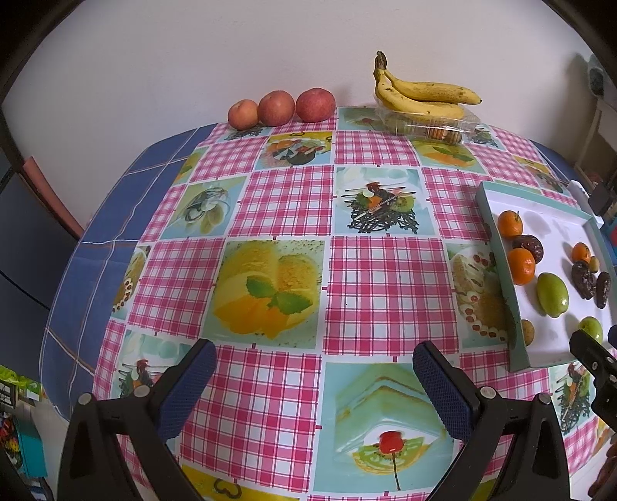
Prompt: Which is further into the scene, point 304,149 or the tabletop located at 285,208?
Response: Point 304,149.

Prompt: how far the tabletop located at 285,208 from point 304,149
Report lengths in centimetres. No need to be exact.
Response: 13 centimeters.

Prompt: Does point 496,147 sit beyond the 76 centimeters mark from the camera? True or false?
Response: False.

